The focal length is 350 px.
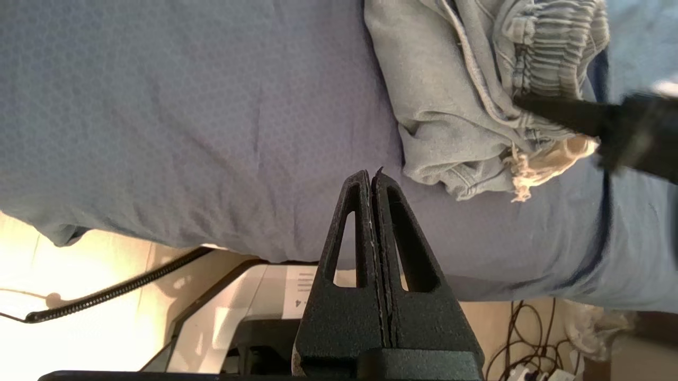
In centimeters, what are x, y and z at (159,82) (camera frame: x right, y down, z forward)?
(-14.8, -9.3, 28.0)

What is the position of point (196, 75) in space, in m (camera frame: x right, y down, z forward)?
(-0.123, -0.103, 0.293)

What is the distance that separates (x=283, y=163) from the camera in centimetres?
33.1

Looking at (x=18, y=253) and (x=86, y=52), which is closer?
(x=86, y=52)

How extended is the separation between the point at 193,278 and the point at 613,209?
2.530 ft

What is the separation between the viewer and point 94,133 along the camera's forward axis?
26.5 centimetres

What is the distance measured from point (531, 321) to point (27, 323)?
4.531 ft

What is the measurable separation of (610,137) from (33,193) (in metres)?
0.429

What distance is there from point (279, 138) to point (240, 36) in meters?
0.097

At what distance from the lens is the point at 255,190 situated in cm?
32.7

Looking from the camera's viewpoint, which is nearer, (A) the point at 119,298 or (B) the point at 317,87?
(B) the point at 317,87

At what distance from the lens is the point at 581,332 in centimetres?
121.1

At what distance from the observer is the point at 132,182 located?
0.285 m

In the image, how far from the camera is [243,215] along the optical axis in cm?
33.4

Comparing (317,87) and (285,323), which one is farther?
(285,323)

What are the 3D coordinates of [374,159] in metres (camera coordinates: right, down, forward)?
(0.035, -0.036, 0.343)

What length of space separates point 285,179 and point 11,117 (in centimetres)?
20.8

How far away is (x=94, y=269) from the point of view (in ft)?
2.287

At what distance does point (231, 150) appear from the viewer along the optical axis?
1.012 feet

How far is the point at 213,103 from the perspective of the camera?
300 millimetres

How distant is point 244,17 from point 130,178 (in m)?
0.173
